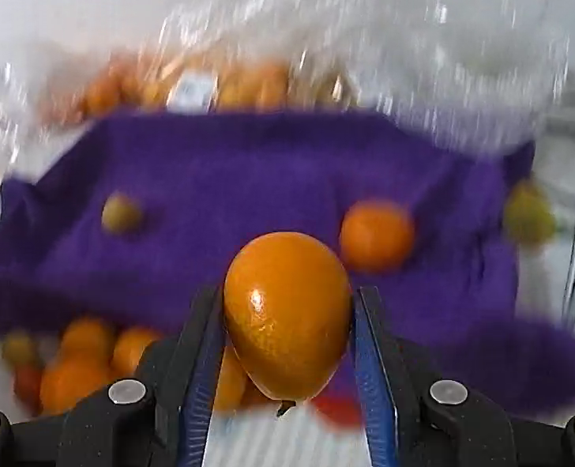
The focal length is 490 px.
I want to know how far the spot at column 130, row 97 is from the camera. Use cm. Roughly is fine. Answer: about 51 cm
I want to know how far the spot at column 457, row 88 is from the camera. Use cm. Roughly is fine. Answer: about 34 cm
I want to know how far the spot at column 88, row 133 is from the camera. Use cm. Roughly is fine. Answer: about 40 cm
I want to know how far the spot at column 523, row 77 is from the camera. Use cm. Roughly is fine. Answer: about 30 cm
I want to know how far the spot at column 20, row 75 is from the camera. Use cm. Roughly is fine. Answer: about 42 cm
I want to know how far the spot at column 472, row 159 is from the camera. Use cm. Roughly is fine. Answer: about 30 cm
